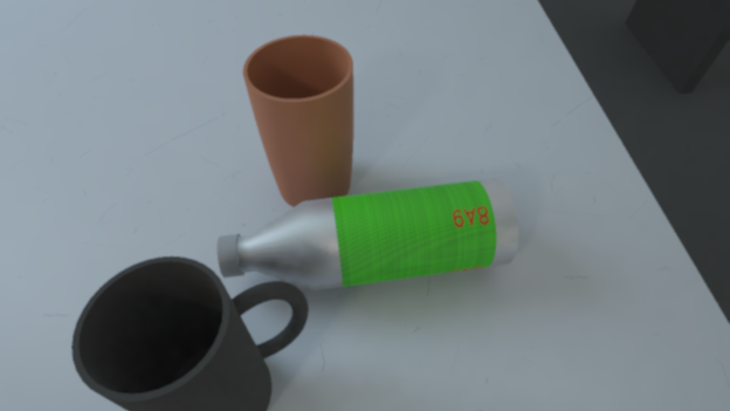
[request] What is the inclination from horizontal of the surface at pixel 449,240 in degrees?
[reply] 49°.
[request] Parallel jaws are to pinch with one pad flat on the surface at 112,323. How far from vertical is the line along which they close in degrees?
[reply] 90°.
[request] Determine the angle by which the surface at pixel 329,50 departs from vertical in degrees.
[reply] 0°.
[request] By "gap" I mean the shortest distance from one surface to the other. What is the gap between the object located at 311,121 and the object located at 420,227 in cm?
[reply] 2 centimetres.
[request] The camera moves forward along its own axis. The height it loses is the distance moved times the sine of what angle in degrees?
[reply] 52°.
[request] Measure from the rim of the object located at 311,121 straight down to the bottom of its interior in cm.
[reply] 12 centimetres.
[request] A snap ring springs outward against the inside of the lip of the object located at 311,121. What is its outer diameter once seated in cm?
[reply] 7 centimetres.
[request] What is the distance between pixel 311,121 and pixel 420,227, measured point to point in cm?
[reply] 10 centimetres.
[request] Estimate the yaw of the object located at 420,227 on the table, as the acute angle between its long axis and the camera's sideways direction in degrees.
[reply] 9°.
